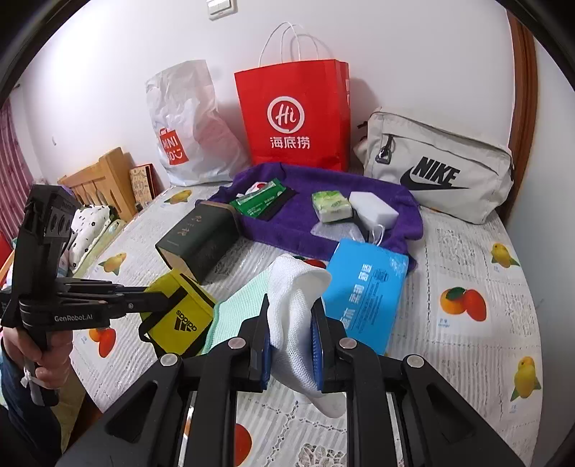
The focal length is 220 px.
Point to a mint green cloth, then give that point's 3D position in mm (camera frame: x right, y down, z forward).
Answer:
(234, 305), at (-40, 42, 145)

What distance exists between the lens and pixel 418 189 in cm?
36.9

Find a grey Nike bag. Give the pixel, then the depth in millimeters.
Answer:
(438, 172), 333 millimeters

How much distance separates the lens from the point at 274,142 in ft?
1.526

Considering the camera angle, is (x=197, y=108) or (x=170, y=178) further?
(x=170, y=178)

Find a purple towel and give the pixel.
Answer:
[293,222]

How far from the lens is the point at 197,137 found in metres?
0.420

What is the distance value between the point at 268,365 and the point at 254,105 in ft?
1.622

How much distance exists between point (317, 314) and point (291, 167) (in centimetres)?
43.9

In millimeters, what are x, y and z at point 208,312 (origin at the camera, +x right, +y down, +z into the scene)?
(-82, 66, 199)

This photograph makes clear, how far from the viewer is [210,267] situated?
317mm

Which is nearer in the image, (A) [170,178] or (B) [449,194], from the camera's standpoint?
(B) [449,194]

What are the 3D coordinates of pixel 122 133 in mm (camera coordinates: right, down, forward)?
(-771, -501, 686)

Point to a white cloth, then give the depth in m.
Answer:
(293,309), 0.091 m

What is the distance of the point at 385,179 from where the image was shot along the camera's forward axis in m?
0.406

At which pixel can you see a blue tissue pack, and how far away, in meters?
(367,291), 0.203 meters

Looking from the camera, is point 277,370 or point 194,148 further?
point 194,148

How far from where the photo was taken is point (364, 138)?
449 mm

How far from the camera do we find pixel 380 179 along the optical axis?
40.6cm

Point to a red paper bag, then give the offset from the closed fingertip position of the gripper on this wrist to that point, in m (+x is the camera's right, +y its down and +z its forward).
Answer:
[295, 115], offset (0.005, -0.302, 0.272)

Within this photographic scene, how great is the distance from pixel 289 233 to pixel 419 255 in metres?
0.203

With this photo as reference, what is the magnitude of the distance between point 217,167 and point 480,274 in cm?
58.7

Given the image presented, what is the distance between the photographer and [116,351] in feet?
0.717
